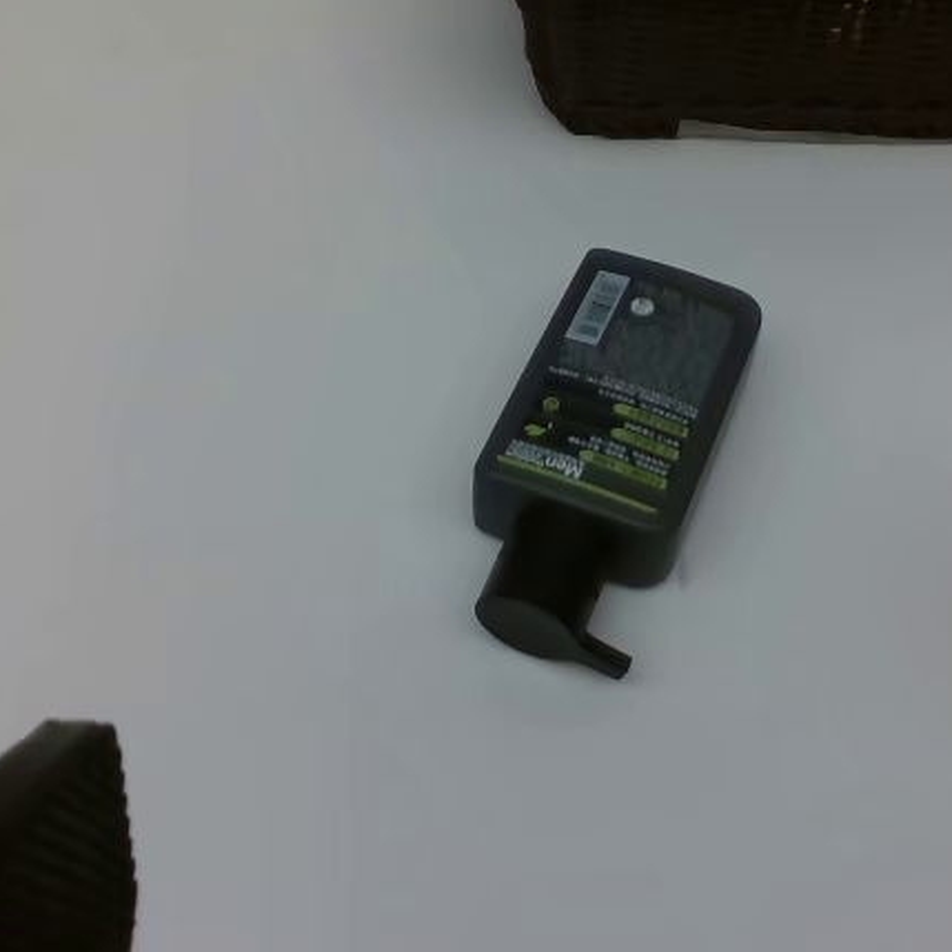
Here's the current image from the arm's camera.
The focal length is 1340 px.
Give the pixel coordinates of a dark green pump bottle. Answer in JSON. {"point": [622, 420]}
